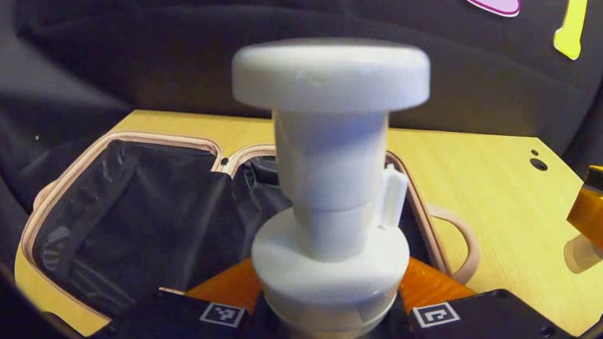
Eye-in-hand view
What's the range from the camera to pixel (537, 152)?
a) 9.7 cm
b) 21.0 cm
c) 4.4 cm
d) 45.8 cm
d)
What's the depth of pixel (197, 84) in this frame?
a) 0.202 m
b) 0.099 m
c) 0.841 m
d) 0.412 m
d)
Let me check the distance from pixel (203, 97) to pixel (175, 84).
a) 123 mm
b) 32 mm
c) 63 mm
c)
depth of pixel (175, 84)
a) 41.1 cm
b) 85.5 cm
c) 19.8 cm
a)
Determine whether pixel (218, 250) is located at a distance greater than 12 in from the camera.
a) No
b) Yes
a)
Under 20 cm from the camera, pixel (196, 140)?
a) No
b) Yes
a)
